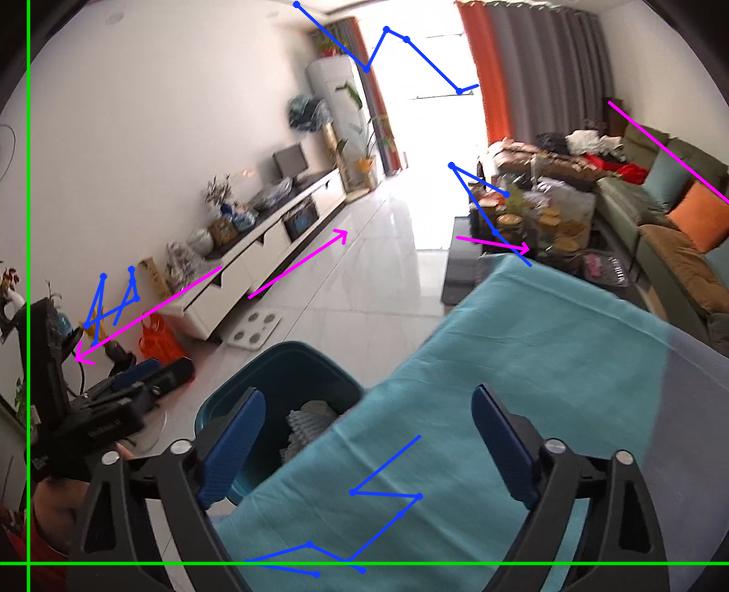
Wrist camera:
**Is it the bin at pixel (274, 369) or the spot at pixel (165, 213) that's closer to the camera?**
The bin at pixel (274, 369)

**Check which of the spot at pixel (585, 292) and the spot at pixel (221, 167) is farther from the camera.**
The spot at pixel (221, 167)

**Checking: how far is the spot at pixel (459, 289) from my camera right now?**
31.0 inches

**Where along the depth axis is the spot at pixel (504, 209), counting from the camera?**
35.5 inches

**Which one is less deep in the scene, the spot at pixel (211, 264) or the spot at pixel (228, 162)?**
The spot at pixel (211, 264)

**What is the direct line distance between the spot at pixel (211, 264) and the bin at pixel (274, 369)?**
55.5 inches

